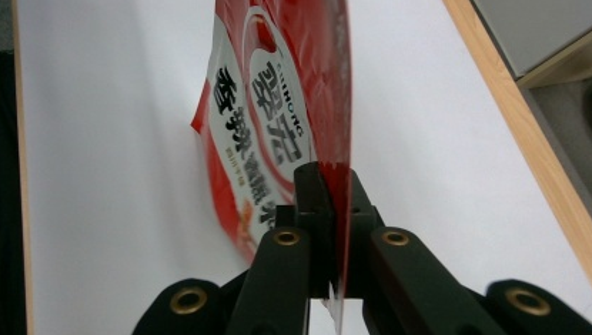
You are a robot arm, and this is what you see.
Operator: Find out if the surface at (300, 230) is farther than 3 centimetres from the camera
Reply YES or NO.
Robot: YES.
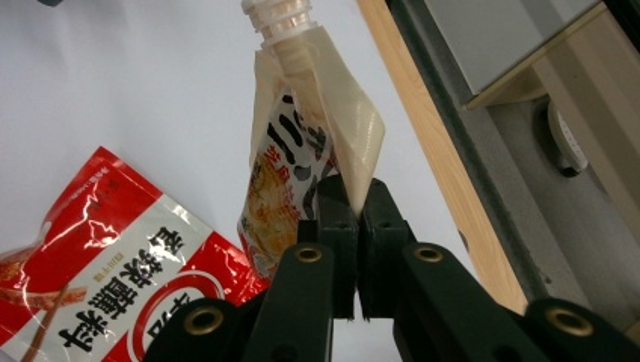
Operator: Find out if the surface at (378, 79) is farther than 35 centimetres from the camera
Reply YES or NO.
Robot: YES.
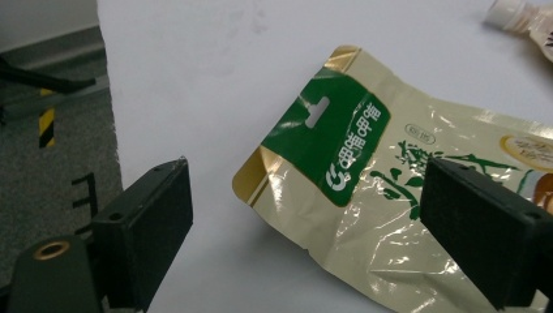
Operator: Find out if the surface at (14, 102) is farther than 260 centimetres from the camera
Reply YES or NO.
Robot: NO.
